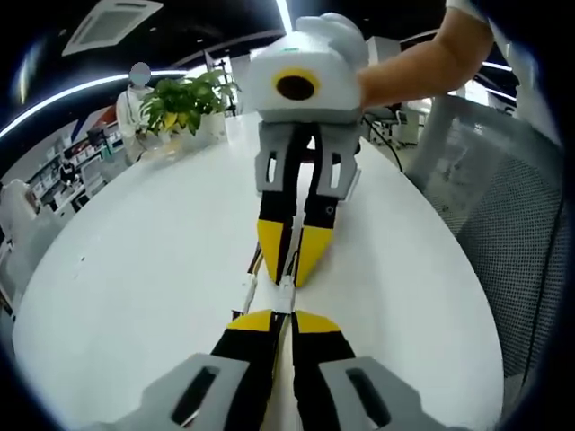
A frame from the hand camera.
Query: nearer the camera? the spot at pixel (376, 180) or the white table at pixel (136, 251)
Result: the white table at pixel (136, 251)
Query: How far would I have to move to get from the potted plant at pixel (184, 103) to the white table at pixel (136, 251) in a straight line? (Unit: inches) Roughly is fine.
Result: ~21 inches
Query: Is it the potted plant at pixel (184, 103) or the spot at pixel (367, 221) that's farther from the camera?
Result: the potted plant at pixel (184, 103)
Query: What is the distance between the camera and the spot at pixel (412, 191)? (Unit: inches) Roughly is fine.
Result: ~9 inches
